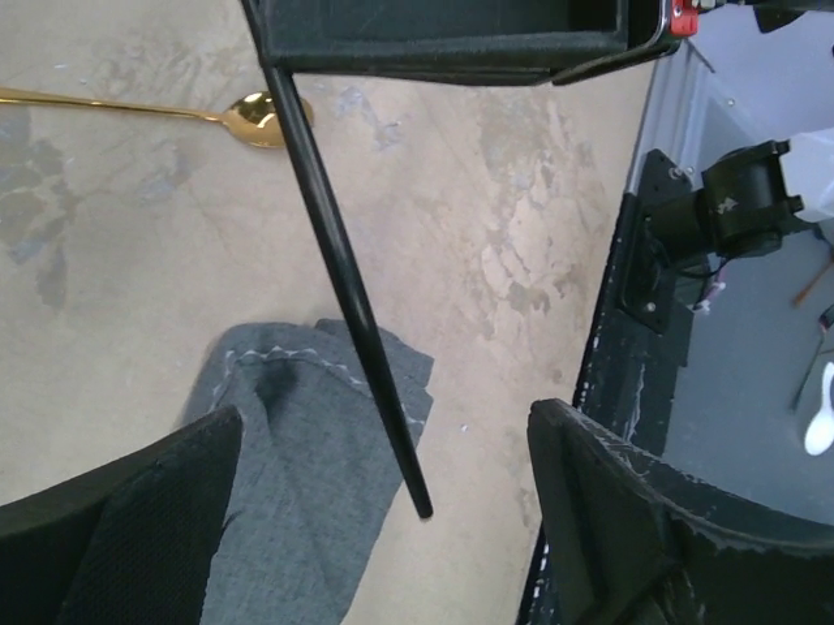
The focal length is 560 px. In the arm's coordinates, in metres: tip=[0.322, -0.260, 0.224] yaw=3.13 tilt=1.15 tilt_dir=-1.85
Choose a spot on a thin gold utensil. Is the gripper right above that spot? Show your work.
Thin gold utensil: pixel (250, 123)
Going straight down, the gripper lands at: (224, 437)
Gap right in the picture ≈ -0.004 m
Gap up in the picture ≈ 0.195 m
Picture right, in the arm's axes = (cos(yaw), sin(yaw)) = (cos(3.13), sin(3.13)) = (-1.000, 0.012)
Picture up, in the arm's axes = (-sin(yaw), cos(yaw)) = (-0.012, -1.000)
Move = gap right · picture right + gap up · picture up = -0.004 · (-1.000, 0.012) + 0.195 · (-0.012, -1.000) = (0.002, -0.195) m
Goal = tip + move = (0.322, -0.260) + (0.002, -0.195) = (0.324, -0.455) m
Distance to move = √(0.002² + (-0.195)²) = 0.195 m
Lined up (within 0.02 m)? 0.195 ≥ 0.02, so no
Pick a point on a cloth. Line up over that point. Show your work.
Cloth: pixel (316, 482)
Going straight down, the gripper lands at: (224, 437)
Gap right in the picture ≈ 0.050 m
Gap up in the picture ≈ -0.025 m
Picture right, in the arm's axes = (cos(yaw), sin(yaw)) = (cos(3.13), sin(3.13)) = (-1.000, 0.012)
Picture up, in the arm's axes = (-sin(yaw), cos(yaw)) = (-0.012, -1.000)
Move = gap right · picture right + gap up · picture up = 0.050 · (-1.000, 0.012) + (-0.025) · (-0.012, -1.000) = (-0.050, 0.026) m
Goal = tip + move = (0.322, -0.260) + (-0.050, 0.026) = (0.272, -0.234) m
Distance to move = √((-0.050)² + 0.026²) = 0.056 m
Lined up to begin with (within 0.02 m)? 0.056 ≥ 0.02, so no
